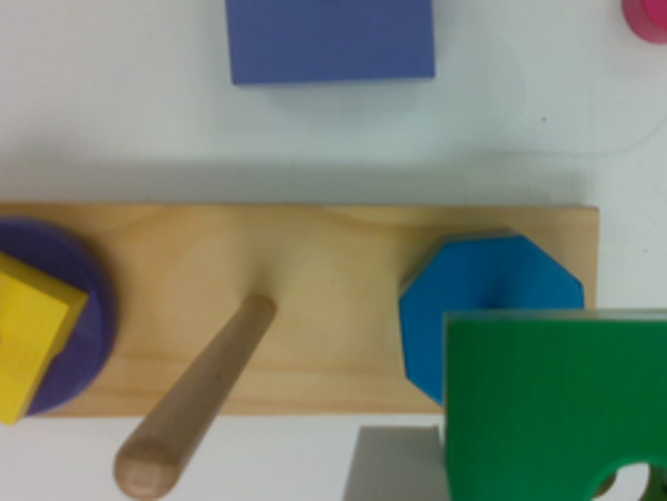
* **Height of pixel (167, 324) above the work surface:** 0.7 inches
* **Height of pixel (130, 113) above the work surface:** 0.0 inches
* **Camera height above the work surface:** 13.8 inches
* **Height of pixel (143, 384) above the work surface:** 0.7 inches
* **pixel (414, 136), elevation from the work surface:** 0.0 inches
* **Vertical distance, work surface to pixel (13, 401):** 2.1 inches
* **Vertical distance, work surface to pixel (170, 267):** 0.7 inches
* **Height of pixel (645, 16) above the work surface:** 0.9 inches
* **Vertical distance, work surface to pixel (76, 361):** 1.3 inches
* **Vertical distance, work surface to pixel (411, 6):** 1.1 inches
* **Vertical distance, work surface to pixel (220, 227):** 0.7 inches
